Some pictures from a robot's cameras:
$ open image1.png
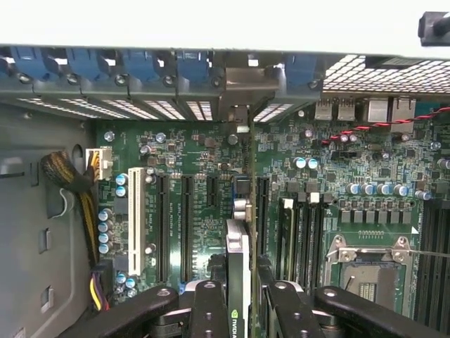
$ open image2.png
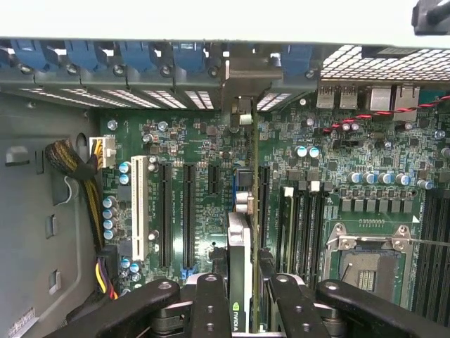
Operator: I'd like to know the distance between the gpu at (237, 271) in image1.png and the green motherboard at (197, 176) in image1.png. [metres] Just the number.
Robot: 0.111
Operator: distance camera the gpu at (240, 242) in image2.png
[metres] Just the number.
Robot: 0.136
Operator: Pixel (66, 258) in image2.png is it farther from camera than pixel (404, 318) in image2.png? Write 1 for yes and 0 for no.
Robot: 1
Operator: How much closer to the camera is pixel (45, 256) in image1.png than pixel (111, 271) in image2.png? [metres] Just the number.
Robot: 0.052
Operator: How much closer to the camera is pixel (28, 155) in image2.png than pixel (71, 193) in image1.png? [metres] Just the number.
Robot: 0.032
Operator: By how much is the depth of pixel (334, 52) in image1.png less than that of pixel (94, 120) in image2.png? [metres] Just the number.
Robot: 0.153
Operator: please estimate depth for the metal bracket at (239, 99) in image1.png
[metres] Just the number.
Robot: 0.130
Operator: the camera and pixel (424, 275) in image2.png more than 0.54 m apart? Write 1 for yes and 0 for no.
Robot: 0
